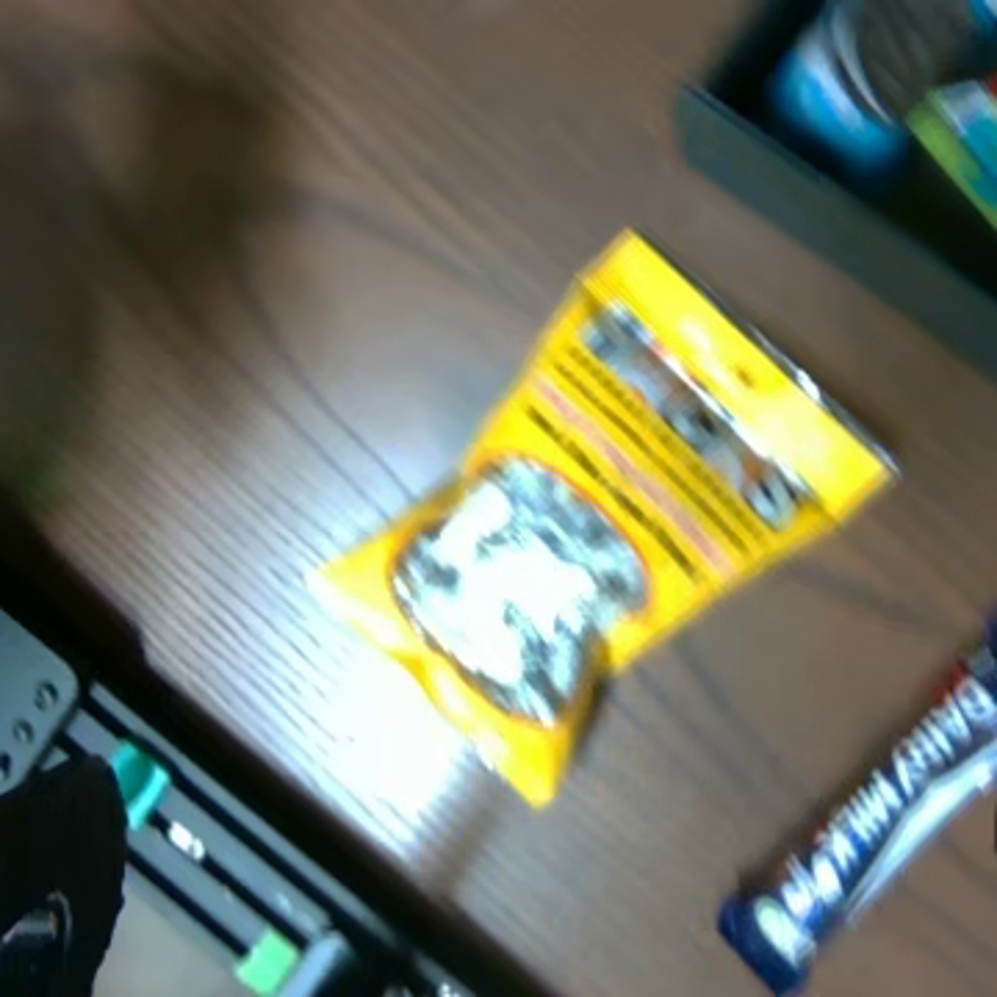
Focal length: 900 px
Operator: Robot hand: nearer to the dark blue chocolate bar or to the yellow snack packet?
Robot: yellow snack packet
